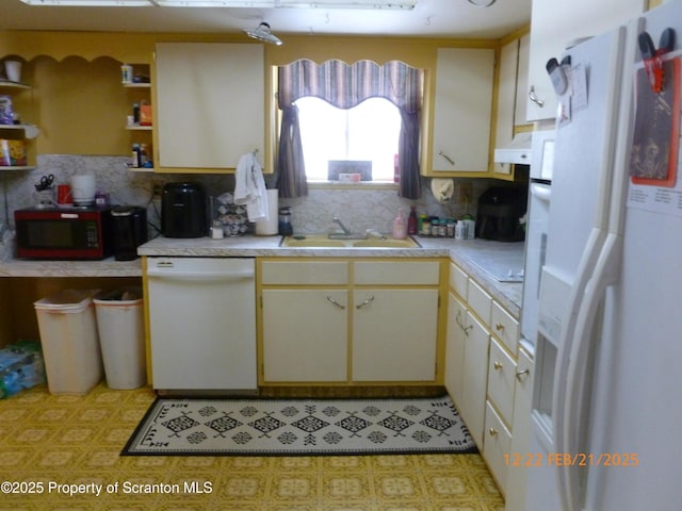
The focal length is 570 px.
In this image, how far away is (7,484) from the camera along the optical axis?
2455mm

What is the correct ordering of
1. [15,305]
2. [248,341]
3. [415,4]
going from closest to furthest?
[415,4], [248,341], [15,305]

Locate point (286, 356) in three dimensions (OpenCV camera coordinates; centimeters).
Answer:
(-31, 58, 324)

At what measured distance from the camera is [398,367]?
129 inches

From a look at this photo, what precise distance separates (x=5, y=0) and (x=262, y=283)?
1.80 metres

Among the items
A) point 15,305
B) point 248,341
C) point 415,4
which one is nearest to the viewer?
point 415,4

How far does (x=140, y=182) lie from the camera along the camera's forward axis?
3.65m

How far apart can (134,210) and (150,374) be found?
38.1 inches

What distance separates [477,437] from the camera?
104 inches

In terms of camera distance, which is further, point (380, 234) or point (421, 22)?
point (380, 234)

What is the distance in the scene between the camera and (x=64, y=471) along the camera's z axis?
2.56 metres

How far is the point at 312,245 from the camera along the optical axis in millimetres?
3539

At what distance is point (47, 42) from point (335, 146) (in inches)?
70.0

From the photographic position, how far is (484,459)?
102 inches

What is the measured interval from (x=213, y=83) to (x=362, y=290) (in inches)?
57.3

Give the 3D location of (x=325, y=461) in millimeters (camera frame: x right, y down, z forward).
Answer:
(-73, 975, 2676)

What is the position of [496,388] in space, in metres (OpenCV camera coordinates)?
(0.64, 0.55, 2.34)

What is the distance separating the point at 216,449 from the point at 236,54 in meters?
2.14

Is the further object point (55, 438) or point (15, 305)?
point (15, 305)

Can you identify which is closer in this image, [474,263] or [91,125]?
[474,263]

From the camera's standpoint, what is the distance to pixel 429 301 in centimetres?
320

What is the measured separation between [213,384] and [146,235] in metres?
0.99

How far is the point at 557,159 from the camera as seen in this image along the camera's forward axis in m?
1.34
